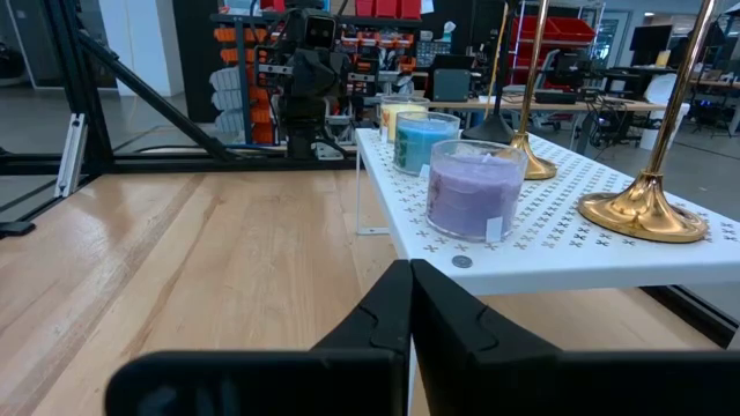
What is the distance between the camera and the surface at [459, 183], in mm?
188 millimeters.
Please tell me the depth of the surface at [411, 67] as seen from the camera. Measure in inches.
93.7 inches.
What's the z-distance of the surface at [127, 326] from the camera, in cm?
32.5 centimeters.
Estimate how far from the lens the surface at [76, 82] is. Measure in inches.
24.3 inches.
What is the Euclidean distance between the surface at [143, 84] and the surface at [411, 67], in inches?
77.9 inches.
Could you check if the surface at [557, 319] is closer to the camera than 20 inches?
Yep.
